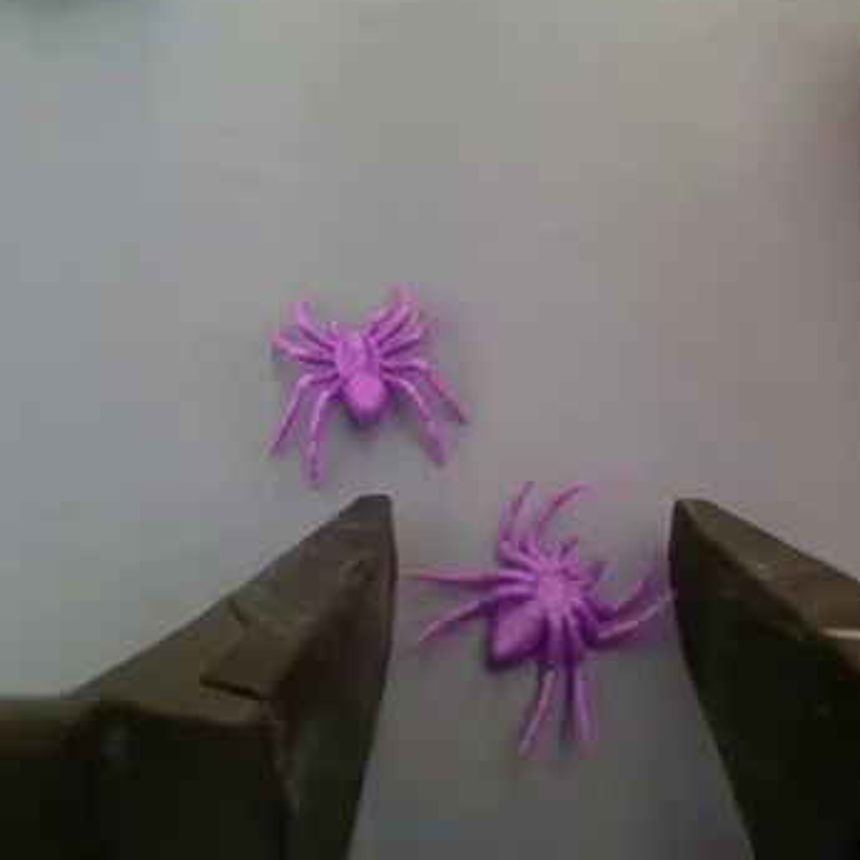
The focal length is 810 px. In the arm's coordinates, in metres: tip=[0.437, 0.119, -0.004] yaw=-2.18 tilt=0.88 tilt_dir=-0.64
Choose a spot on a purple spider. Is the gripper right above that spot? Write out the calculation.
Purple spider: pixel (554, 621)
Where the gripper would land: (530, 549)
Offset right in the image ≈ 0.003 m
Offset up in the image ≈ -0.009 m
Image right, in the arm's axes = (cos(yaw), sin(yaw)) = (cos(-2.18), sin(-2.18)) = (-0.572, -0.820)
Image up, in the arm's axes = (-sin(yaw), cos(yaw)) = (0.820, -0.572)
Move = offset right × image right + offset up × image up = 0.003 × (-0.572, -0.820) + (-0.009) × (0.820, -0.572) = (-0.009, 0.003) m
New position = tip + move = (0.437, 0.119) + (-0.009, 0.003) = (0.428, 0.122) m
Distance to move = √((-0.009)² + 0.003²) = 0.009 m
Lined up (within 0.02 m)? 0.009 < 0.02, so yes
